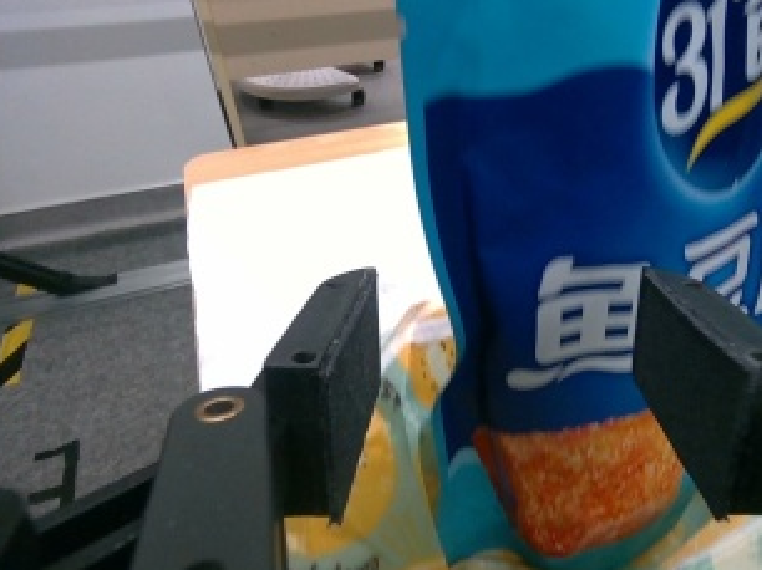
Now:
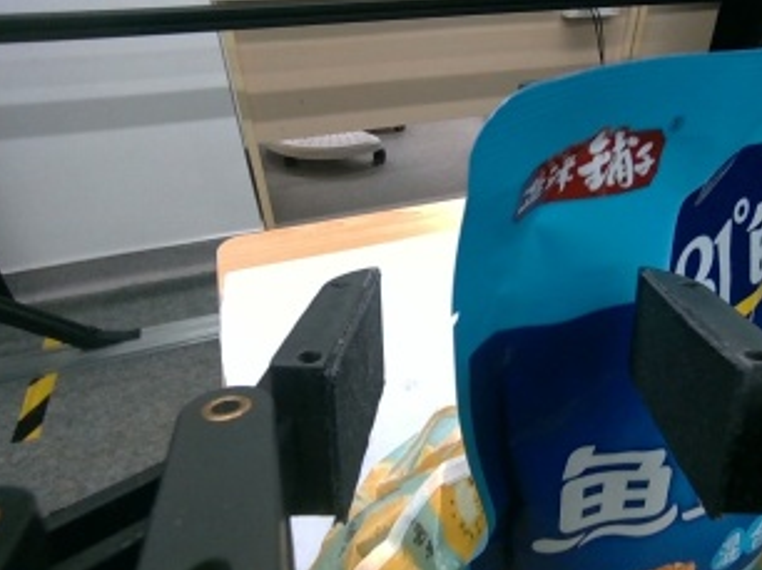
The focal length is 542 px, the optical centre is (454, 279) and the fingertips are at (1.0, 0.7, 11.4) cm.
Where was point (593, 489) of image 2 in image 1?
[573, 312]
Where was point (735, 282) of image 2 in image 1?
[730, 71]
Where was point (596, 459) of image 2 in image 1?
[575, 276]
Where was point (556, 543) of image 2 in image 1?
[532, 377]
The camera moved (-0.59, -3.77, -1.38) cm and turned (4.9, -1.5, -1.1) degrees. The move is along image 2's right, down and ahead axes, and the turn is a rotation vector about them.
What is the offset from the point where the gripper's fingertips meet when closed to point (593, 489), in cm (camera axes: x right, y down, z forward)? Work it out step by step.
Same point in image 1: (573, 312)
Lens distortion: small
With the camera's turn undone = (573, 312) rotated by (-4.9, 1.5, 1.1) degrees = (588, 362)
Disparity in y = 362 − 489 = -127 px
Pixels from centre = 362 − 279 = 83 px
Depth = (focal length × move down − pixels from centre × move ahead) / disparity = (542 × (-3.77) − 83 × (-1.38)) / (-127) = (-2043.34 − (-114.54)) / (-127) = -1928.8 / (-127) = 15.2 cm
Right of the camera = (x − centre x) × depth / focal length = (593 − 454) × 15.2 / 542 = 3.9 cm
Down from the camera = (y − centre y) × depth / focal length = (489 − 279) × 15.2 / 542 = 5.9 cm
From the fingertips = (right, down, depth) − fingertips = (3.9, 5.9, 15.2) − (1.0, 0.7, 11.4) = (2.9, 5.2, 3.8) cm
Is that point where the fingertips would close? no
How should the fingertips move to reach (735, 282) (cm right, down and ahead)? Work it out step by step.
Same point in image 1: (730, 71)
Lens distortion: small
With the camera's turn undone = (730, 71) rotated by (-4.9, 1.5, 1.1) degrees = (743, 125)
Disparity in y = 125 − 282 = -157 px
Pixels from centre = 125 − 279 = -154 px
Depth = (focal length × move down − pixels from centre × move ahead) / disparity = (542 × (-3.77) − (-154) × (-1.38)) / (-157) = (-2043.34 − 212.52) / (-157) = -2255.86 / (-157) = 14.4 cm
Right of the camera = (x − centre x) × depth / focal length = (735 − 454) × 14.4 / 542 = 7.5 cm
Down from the camera = (y − centre y) × depth / focal length = (282 − 279) × 14.4 / 542 = 0.1 cm
From the fingertips = (right, down, depth) − fingertips = (7.5, 0.1, 14.4) − (1.0, 0.7, 11.4) = (6.5, -0.6, 3.0) cm
Is that point where the fingertips would close? no
